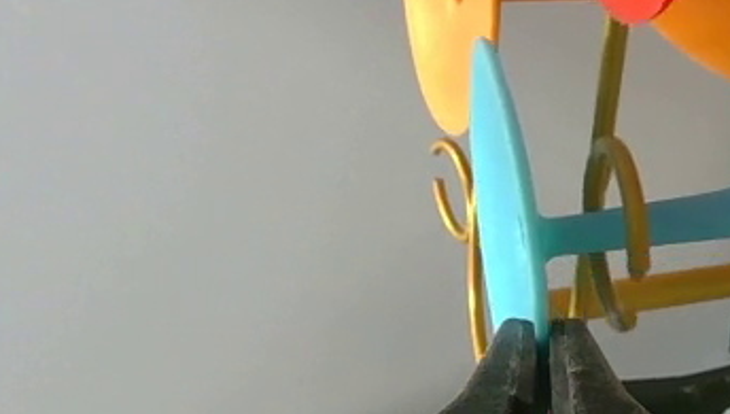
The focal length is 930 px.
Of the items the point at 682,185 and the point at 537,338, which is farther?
the point at 682,185

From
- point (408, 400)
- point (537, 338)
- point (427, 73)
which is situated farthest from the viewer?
point (408, 400)

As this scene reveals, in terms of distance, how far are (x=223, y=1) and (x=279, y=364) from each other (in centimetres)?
29.6

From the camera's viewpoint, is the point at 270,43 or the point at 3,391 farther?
the point at 3,391

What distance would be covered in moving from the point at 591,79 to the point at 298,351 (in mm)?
325

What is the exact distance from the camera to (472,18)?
0.763ft

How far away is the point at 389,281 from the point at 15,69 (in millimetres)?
305

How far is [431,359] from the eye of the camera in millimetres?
795

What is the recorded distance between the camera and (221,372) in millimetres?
784

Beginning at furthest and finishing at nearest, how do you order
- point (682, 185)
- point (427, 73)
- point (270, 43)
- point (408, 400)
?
point (408, 400) → point (682, 185) → point (270, 43) → point (427, 73)

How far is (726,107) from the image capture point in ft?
2.37

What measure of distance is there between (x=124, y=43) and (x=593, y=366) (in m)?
0.61

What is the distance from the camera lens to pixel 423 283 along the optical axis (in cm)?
76.5

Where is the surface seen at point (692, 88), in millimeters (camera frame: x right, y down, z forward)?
(264, -97, 714)

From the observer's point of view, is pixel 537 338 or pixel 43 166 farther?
pixel 43 166

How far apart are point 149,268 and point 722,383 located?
18.76 inches

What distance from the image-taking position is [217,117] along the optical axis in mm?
701

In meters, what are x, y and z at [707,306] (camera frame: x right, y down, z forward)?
(0.317, 0.093, 0.815)

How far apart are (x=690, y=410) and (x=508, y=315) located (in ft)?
0.96

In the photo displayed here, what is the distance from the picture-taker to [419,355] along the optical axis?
793mm

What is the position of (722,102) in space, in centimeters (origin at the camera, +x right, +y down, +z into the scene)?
(29.2, -8.7, 72.2)

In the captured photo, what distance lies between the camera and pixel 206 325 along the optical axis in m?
0.77

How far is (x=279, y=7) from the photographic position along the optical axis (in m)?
0.67
